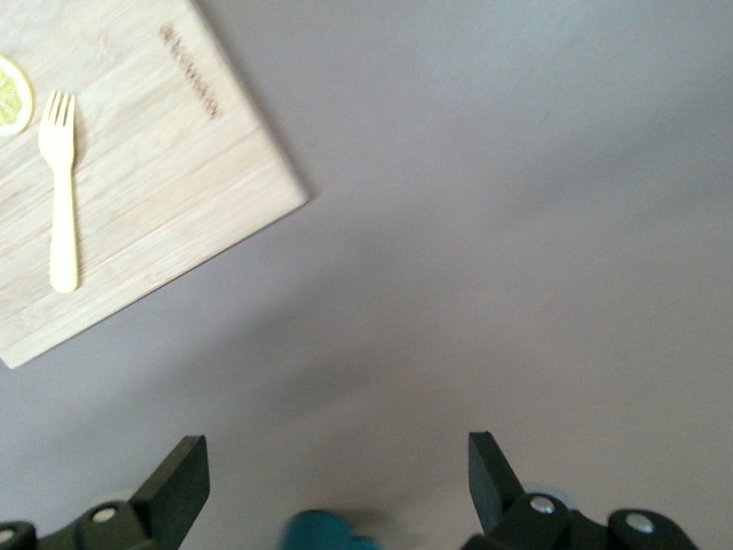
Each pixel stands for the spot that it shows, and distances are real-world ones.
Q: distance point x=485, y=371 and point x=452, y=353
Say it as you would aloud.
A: Three centimetres
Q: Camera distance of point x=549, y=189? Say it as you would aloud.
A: Thirty-three centimetres
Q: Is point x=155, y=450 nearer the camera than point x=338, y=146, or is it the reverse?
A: Point x=338, y=146
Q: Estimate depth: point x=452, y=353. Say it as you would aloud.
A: Thirty-eight centimetres
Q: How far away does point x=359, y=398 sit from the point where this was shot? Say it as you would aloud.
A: Forty-one centimetres
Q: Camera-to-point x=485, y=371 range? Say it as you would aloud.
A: Thirty-nine centimetres
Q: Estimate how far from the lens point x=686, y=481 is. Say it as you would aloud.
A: Forty centimetres
